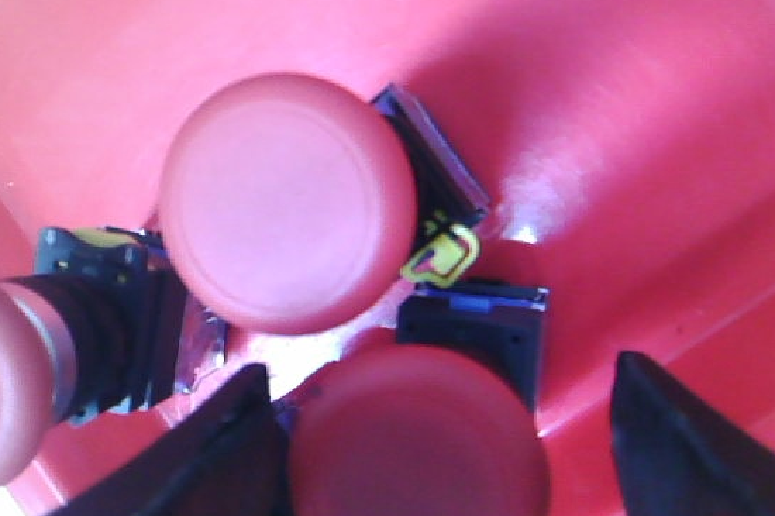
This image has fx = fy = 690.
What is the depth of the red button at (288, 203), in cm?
9.9
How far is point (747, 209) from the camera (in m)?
0.16
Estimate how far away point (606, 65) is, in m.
0.16
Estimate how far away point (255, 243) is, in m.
0.10
